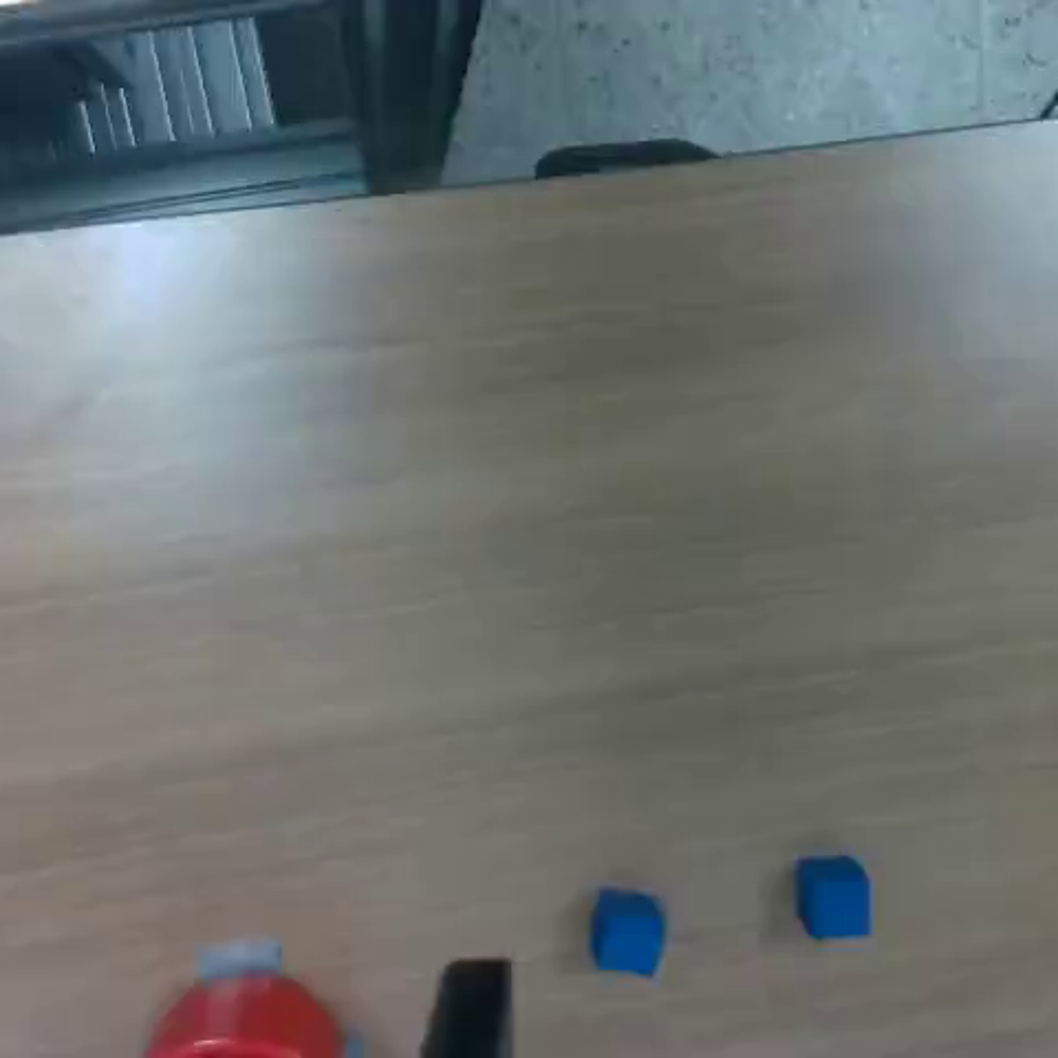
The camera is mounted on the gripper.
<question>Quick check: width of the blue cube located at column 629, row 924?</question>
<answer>0.031 m</answer>
